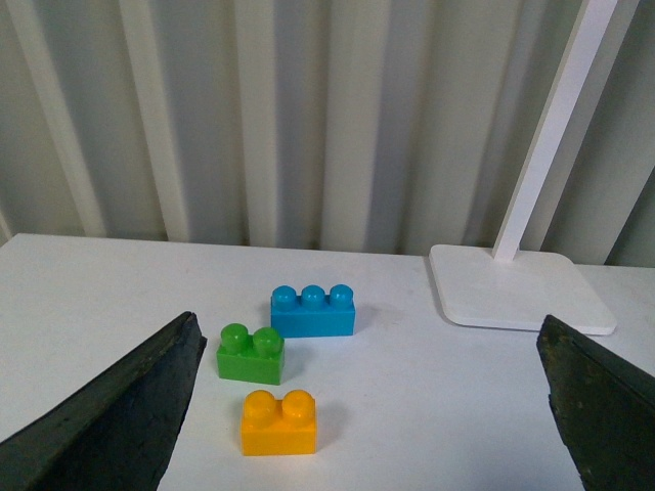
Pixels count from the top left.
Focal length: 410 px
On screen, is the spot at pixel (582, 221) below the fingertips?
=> No.
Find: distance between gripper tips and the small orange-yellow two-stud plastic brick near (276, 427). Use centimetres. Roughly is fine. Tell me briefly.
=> 28 centimeters, roughly.
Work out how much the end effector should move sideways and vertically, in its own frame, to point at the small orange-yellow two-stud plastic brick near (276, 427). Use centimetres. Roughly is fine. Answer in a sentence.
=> It's 5 centimeters to the left and 23 centimeters down in the gripper's frame.
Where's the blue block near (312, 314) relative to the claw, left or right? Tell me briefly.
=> The blue block near (312, 314)? left.
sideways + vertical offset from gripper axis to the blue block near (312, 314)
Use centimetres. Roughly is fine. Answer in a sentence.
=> In the tool frame, pointing the fingers straight at the blue block near (312, 314) calls for a shift of 3 centimeters to the left and 23 centimeters down.
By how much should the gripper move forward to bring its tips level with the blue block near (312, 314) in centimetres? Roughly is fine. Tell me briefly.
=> 29 centimeters.
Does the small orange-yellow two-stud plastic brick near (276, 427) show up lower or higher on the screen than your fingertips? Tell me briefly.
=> In the image, the small orange-yellow two-stud plastic brick near (276, 427) appears lower than the fingertips.
